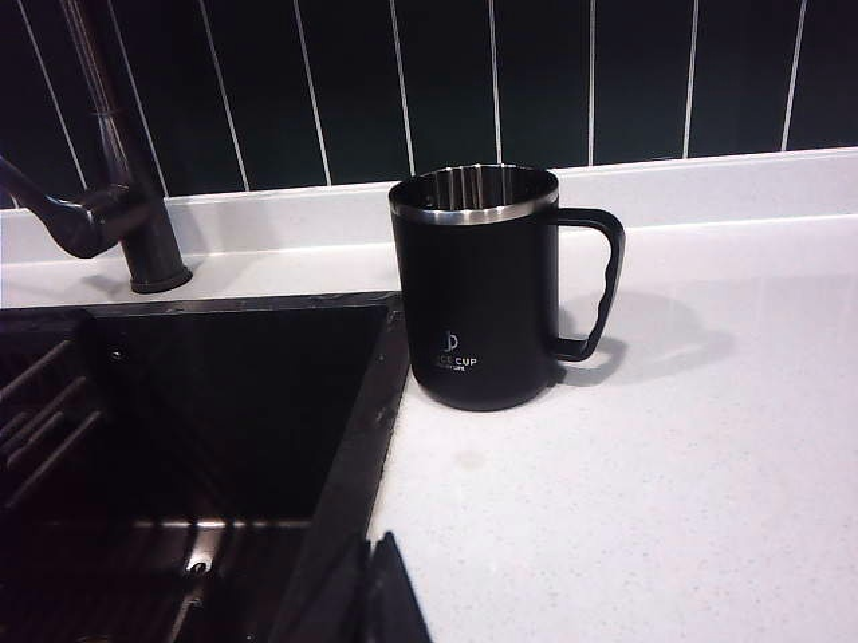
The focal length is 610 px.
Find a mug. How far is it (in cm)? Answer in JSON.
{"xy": [485, 287], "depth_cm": 28.4}
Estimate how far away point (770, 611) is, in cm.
20.5
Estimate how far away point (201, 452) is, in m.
0.510
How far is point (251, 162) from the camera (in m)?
0.552
